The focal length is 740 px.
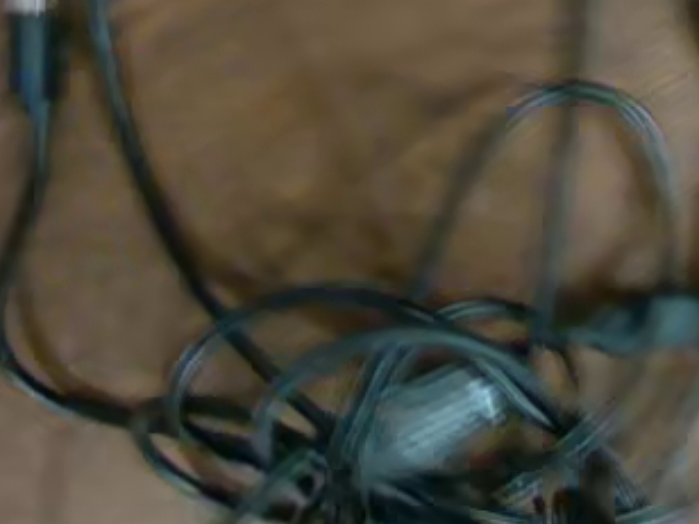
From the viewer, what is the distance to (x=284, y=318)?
0.169m

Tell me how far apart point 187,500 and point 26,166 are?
8.2 centimetres

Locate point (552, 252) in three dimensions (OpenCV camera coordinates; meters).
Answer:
(0.046, -0.002, 0.162)

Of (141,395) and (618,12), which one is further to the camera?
(141,395)

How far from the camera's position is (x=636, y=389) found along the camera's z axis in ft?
0.540

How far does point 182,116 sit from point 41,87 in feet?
0.089

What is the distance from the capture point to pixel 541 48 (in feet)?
0.511

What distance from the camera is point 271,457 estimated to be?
17.0 cm

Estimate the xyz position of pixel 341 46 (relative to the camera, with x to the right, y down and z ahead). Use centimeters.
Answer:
(-0.1, -4.6, 16.0)

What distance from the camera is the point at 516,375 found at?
157mm

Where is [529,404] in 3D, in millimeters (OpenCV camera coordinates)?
(40, 32, 160)

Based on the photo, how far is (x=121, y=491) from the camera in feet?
0.585

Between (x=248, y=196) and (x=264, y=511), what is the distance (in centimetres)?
7.2

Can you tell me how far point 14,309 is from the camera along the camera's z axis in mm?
174

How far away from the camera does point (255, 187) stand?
16.6 centimetres

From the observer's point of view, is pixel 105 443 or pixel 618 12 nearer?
pixel 618 12

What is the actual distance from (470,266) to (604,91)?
0.049 meters

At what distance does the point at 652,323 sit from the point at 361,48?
8.8cm

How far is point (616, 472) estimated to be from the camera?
0.167 meters

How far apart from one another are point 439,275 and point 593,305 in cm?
3.6
